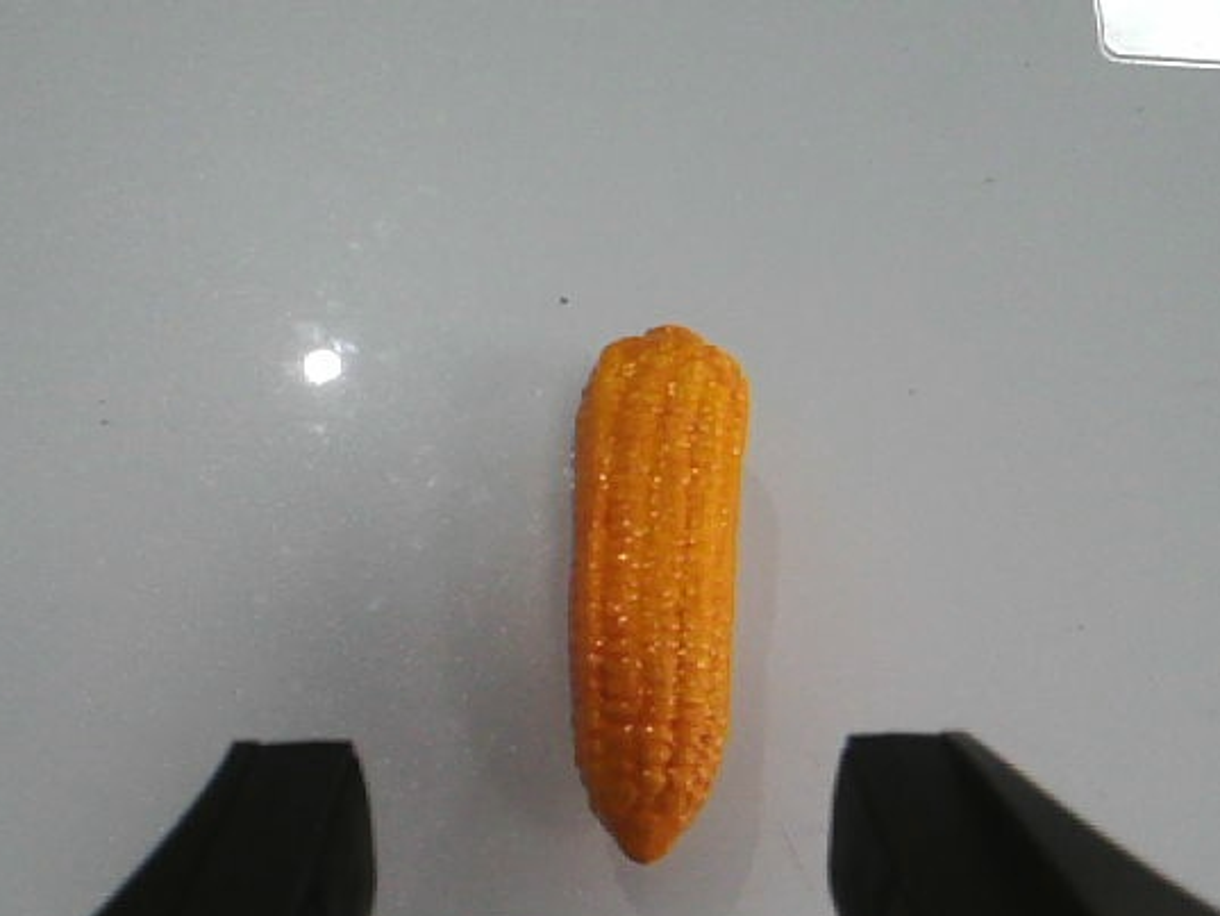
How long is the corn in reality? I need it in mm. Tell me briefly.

The actual length of the corn is close to 134 millimeters.

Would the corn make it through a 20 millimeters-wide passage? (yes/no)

no

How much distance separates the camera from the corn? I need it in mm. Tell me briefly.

The corn sits 283 millimeters from the camera.

